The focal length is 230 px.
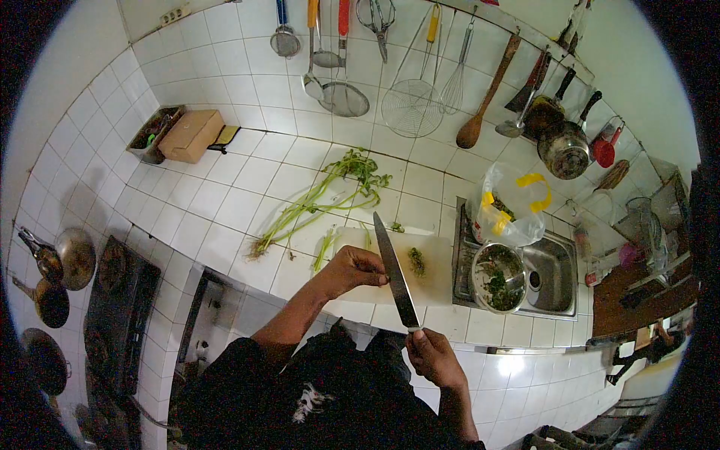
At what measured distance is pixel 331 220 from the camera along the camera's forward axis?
74.7 centimetres

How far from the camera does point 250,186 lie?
783 mm

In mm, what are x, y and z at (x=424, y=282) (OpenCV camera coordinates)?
(216, 184, 669)

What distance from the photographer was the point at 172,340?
689mm

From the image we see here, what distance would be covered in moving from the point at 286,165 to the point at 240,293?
979mm

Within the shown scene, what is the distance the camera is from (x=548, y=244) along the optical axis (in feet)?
2.871

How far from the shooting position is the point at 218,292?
119.3cm

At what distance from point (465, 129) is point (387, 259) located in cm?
55.3

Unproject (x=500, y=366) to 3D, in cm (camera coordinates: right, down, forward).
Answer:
(114.5, 112.9, 127.1)

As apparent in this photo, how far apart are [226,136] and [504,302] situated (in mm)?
1297

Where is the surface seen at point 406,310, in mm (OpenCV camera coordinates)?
(81, 135, 329)

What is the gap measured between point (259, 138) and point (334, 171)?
0.394 meters

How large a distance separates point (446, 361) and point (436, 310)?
0.367m

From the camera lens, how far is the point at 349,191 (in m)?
0.789

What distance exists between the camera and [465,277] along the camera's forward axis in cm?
68.8

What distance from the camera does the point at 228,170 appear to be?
817 mm

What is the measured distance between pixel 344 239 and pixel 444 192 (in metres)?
0.418

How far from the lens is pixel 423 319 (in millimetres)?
631
